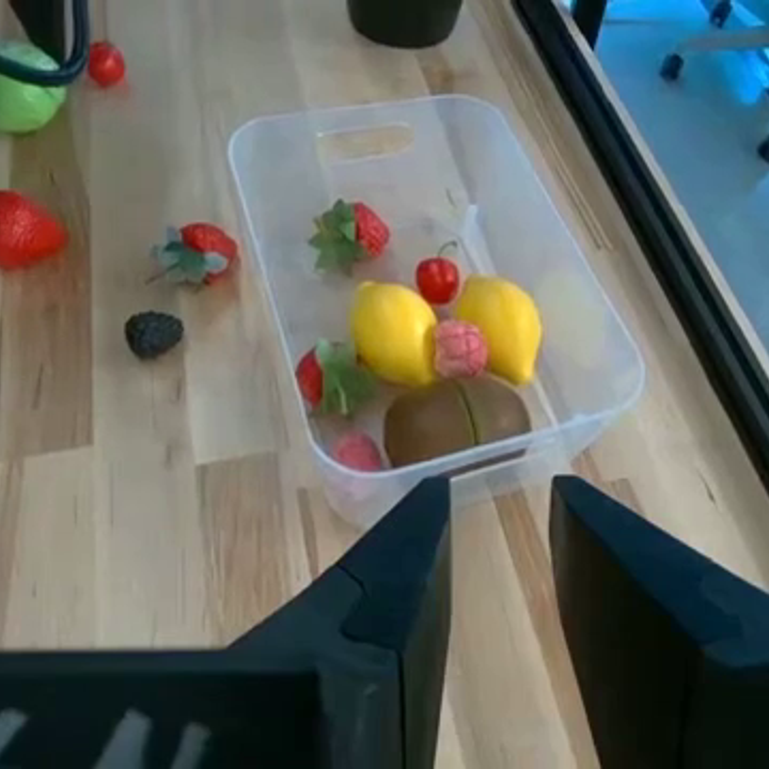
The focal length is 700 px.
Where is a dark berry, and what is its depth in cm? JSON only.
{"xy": [154, 330], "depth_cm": 33.6}
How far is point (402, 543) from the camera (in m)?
0.080
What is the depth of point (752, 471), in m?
0.356
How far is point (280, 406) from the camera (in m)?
0.341
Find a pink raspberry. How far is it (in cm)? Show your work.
Location: (462, 349)
Opposite edges: (461, 321), (461, 374)
Size in pixels = 374 − 321 = 53 px
Real size ≈ 2.5 cm
Depth = focal length × real size / size in pixels = 700 × 2.5 / 53 = 33.0 cm
